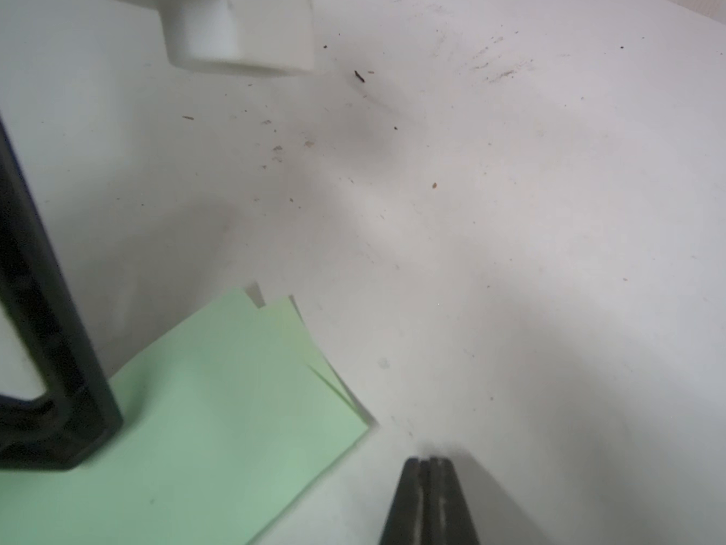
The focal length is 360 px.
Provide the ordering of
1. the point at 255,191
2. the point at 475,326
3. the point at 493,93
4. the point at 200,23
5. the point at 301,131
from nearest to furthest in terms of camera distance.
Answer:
1. the point at 200,23
2. the point at 475,326
3. the point at 255,191
4. the point at 301,131
5. the point at 493,93

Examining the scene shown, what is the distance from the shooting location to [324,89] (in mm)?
197

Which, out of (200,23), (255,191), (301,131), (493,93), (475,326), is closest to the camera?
(200,23)

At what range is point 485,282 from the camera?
0.412 ft

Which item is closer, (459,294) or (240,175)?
(459,294)

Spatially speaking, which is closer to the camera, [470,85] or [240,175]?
[240,175]

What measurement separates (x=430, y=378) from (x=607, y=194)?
4.65 inches

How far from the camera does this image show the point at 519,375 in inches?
4.19

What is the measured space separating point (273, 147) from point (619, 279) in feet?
0.502

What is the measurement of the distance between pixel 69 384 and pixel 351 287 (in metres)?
0.072

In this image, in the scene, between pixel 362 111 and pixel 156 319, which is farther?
pixel 362 111

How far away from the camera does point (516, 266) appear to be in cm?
12.9

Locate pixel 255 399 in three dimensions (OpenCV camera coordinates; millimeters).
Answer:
(-29, 33, 108)

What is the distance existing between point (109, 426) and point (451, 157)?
0.488 ft

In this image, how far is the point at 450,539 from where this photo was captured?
0.061 meters

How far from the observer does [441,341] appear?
11.4cm

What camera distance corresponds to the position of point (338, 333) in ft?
0.385

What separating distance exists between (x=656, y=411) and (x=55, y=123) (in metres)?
0.255

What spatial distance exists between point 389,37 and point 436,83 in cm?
5.7

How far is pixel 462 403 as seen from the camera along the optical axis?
0.338 ft

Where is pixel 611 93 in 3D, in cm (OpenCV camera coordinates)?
(15.1, -10.2, 19.9)

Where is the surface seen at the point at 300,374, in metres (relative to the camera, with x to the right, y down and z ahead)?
(-0.017, 0.028, 0.110)

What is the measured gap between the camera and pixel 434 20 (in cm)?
24.6
